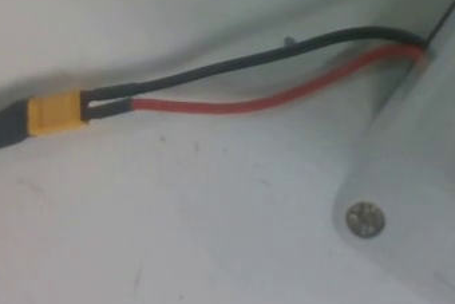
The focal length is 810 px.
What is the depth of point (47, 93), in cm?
22.1
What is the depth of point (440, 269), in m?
0.144
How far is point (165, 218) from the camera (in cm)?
22.5
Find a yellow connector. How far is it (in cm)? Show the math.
Location: (54, 114)
Opposite edges: (28, 118), (81, 109)
Span in the image = √((81 − 28)² + (118 − 109)²) = 54 px
Physical span ≈ 1.5 cm
Distance from the camera = focal length × physical span / span in the image = 810 × 1.5 / 54 = 22.5 cm
